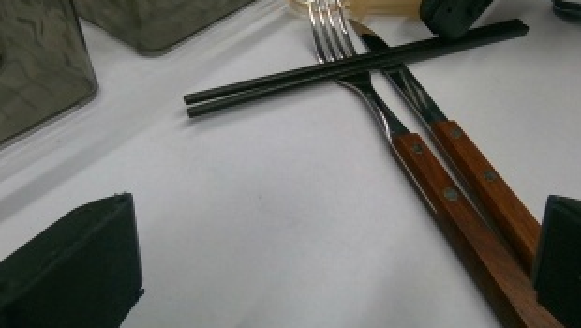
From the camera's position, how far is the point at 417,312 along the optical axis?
0.448 ft

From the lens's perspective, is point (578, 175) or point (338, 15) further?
point (338, 15)

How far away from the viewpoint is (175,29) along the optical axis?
0.216m

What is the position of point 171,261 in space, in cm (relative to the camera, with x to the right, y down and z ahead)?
(-4.1, 3.4, 14.0)

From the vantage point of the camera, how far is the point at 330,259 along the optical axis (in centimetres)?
14.7

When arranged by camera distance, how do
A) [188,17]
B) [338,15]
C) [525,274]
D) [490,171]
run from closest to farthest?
[525,274] → [490,171] → [188,17] → [338,15]

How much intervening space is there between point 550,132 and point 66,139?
0.766 ft

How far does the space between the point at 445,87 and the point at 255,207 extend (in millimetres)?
134

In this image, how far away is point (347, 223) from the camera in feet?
0.519

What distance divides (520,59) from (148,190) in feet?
0.773

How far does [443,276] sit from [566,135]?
12.2 centimetres

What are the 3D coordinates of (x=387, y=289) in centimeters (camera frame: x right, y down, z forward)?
(3.4, 4.4, 14.1)

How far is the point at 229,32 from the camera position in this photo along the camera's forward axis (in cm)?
23.8

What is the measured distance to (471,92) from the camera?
0.740 ft

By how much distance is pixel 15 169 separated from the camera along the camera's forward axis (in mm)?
159

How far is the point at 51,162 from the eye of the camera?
163 mm

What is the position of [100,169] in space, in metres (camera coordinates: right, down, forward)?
(-0.076, 0.002, 0.164)

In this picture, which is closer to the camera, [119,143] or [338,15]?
[119,143]

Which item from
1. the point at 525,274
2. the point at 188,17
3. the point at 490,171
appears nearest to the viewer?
the point at 525,274

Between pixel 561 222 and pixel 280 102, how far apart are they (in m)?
0.145

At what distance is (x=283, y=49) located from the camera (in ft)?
0.765

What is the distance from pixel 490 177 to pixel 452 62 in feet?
0.332

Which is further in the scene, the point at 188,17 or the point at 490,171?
the point at 188,17
